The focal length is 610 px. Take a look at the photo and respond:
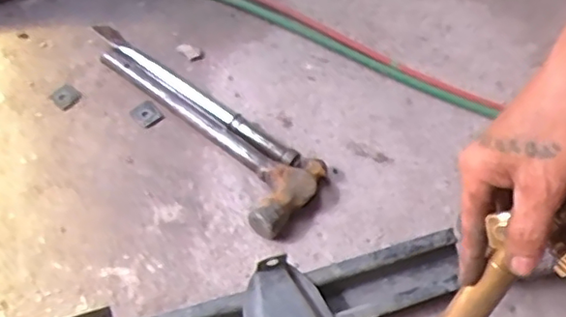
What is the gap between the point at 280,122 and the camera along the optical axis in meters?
0.816

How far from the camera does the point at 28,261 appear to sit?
69.2 cm

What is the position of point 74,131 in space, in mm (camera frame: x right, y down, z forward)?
(-267, -34, 795)

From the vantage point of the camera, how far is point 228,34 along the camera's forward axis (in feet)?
2.950

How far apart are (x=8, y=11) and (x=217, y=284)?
0.527 m

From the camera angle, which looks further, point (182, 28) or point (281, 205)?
point (182, 28)

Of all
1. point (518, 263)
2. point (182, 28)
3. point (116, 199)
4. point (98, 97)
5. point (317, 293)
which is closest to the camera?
point (518, 263)

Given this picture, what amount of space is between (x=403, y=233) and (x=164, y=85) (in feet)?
1.201

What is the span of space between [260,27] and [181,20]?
0.399 ft

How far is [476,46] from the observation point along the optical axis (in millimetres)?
919

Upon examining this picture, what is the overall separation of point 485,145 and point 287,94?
19.06 inches

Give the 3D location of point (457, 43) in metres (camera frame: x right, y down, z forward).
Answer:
(0.263, -0.173, 0.929)

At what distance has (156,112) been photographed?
805 millimetres

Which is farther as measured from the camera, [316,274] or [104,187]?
[104,187]

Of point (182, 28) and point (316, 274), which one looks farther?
point (182, 28)

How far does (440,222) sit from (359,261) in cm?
14.4

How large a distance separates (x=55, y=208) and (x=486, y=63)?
623mm

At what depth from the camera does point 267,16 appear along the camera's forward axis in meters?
0.936

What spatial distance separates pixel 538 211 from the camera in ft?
1.150

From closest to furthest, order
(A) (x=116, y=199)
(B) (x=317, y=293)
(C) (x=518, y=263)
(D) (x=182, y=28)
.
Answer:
1. (C) (x=518, y=263)
2. (B) (x=317, y=293)
3. (A) (x=116, y=199)
4. (D) (x=182, y=28)

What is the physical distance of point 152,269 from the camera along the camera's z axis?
0.689 m

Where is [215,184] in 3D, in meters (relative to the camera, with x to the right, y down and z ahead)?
(-0.083, 0.032, 0.752)

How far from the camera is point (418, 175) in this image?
78.4cm
